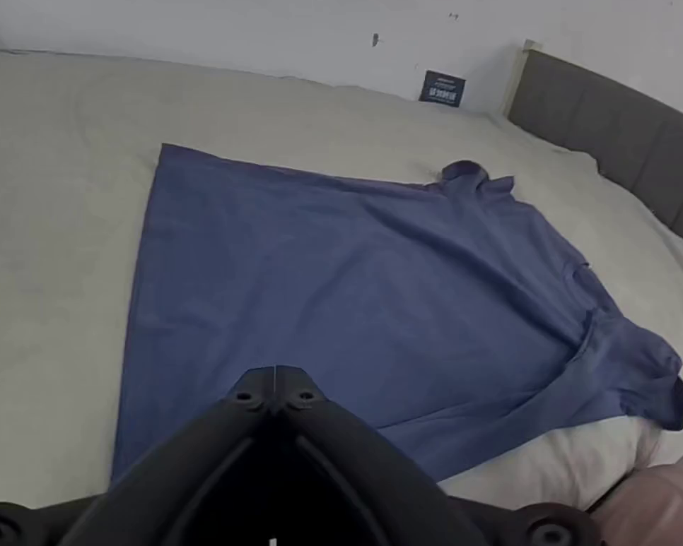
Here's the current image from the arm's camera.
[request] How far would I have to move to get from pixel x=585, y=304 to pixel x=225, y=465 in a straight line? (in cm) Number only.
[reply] 59.0
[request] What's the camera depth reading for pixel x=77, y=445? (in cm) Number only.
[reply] 21.3
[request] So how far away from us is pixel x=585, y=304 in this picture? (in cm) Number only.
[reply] 52.8
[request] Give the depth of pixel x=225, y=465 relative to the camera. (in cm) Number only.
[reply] 7.1
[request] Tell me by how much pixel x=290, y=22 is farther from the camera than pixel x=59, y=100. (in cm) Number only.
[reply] 49.1
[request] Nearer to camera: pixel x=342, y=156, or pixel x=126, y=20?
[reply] pixel x=342, y=156
